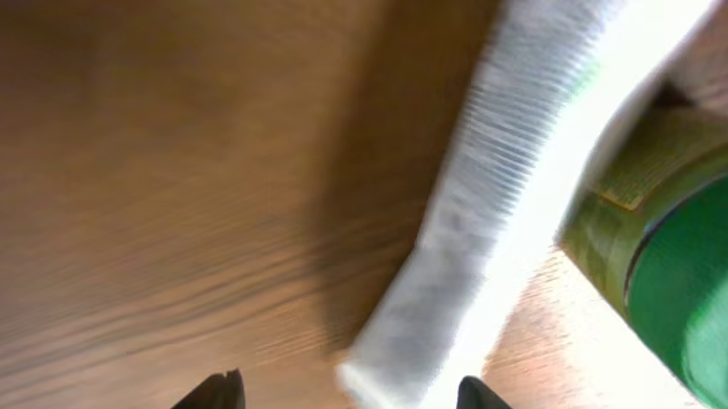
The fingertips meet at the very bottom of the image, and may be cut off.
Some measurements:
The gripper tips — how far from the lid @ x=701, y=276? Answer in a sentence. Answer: Right now, the lid @ x=701, y=276 is 8.6 centimeters from the gripper tips.
